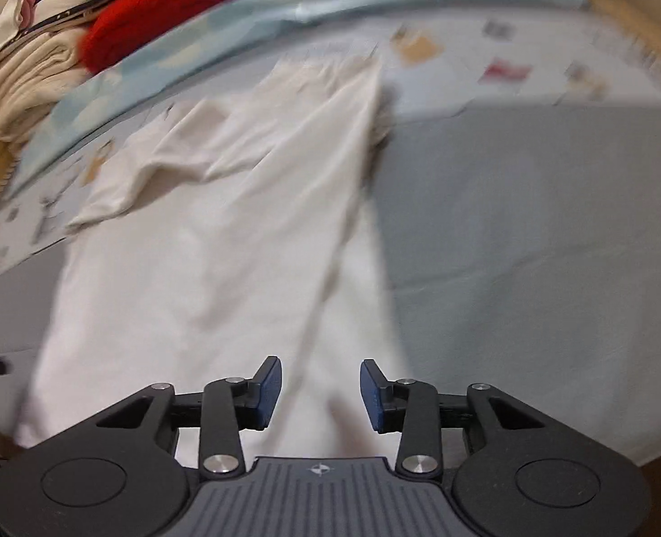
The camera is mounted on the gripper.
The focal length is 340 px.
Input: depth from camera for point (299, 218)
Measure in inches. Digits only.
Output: 12.5
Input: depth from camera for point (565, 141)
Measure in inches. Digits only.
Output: 11.1
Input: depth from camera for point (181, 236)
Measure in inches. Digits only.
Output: 13.9
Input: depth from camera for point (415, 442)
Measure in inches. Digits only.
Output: 2.5
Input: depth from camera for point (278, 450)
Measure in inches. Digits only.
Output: 8.7
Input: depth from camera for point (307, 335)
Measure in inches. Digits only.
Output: 10.2
